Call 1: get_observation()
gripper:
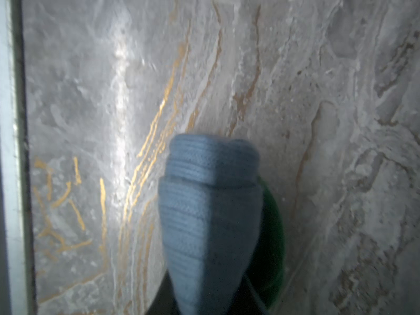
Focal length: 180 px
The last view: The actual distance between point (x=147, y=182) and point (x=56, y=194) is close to 50 mm.
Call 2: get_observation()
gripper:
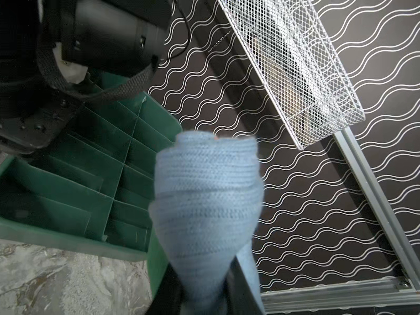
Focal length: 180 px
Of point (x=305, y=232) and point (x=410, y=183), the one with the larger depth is point (x=305, y=232).
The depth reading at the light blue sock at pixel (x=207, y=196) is 69 mm.
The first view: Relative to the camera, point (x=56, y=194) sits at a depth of 94 mm.
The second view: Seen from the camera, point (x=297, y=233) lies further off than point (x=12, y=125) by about 394 mm.
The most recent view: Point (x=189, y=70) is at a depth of 481 mm.
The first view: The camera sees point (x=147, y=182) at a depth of 99 mm.
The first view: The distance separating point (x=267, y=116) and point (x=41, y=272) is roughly 155 mm.
